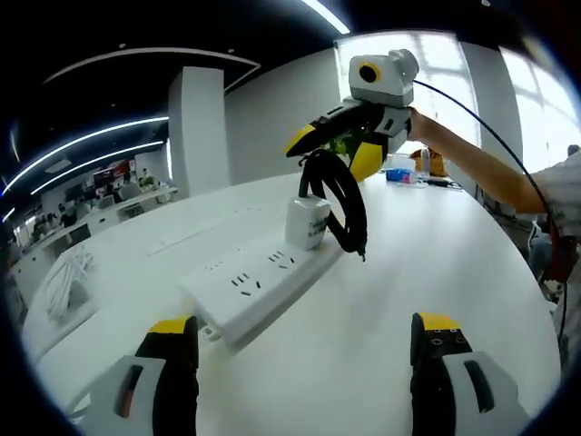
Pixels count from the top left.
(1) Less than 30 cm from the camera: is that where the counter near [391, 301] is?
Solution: yep
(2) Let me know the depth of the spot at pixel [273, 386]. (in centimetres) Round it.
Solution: around 9 cm
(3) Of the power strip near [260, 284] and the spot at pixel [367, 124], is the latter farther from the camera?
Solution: yep
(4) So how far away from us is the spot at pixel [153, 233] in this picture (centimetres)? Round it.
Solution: around 37 cm
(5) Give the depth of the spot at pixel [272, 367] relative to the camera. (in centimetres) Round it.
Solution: around 10 cm
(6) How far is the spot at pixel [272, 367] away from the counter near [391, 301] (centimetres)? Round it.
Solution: around 11 cm
